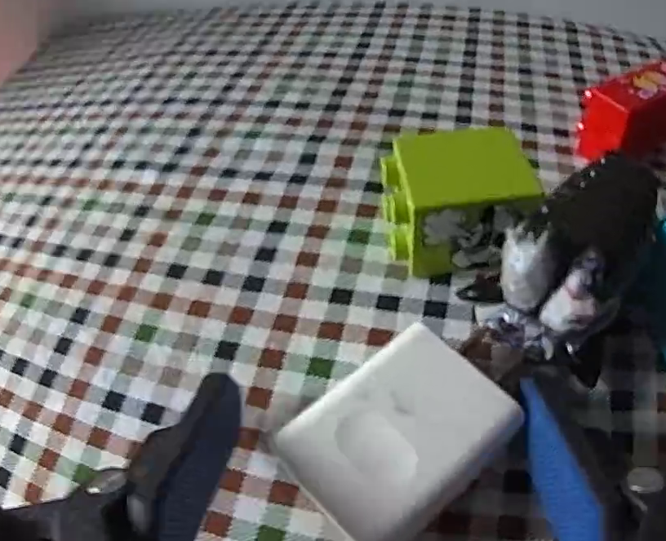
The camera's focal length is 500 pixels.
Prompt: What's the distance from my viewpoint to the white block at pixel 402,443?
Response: 10.5 centimetres.

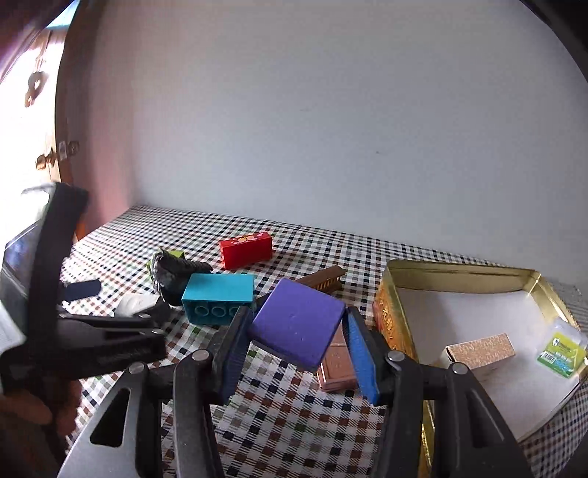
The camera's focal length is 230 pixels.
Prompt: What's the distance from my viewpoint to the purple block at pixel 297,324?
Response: 10.0 centimetres.

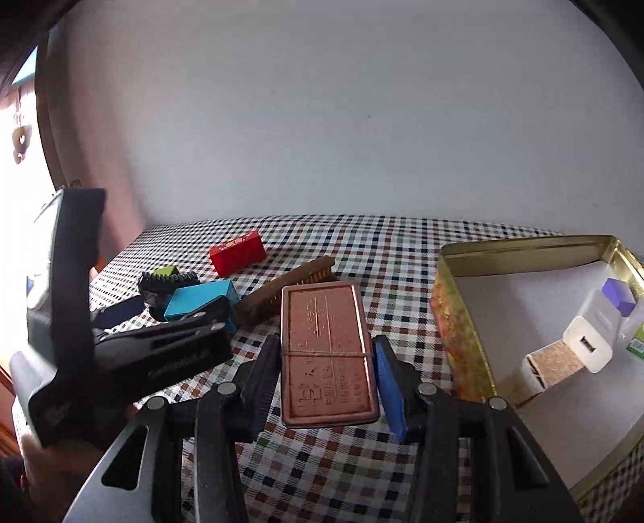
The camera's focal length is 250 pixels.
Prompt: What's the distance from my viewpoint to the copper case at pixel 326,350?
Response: 11.2 centimetres.

